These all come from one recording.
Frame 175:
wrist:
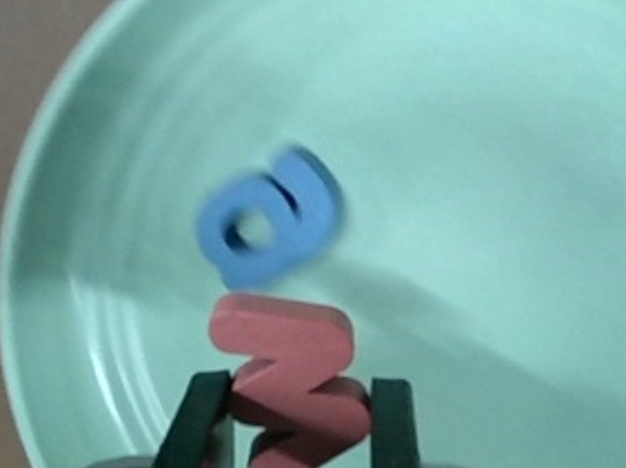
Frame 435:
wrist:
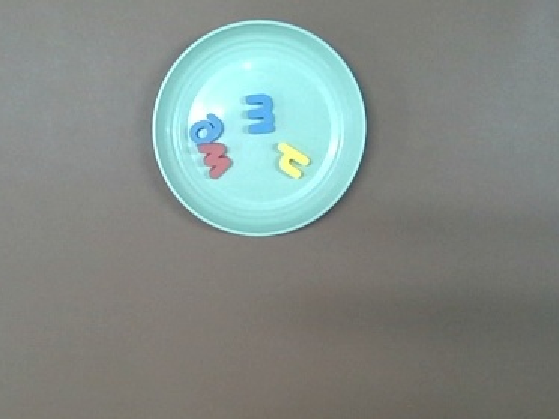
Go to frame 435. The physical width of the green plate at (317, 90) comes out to 20.0cm.
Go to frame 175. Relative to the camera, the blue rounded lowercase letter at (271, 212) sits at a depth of 19.0cm.
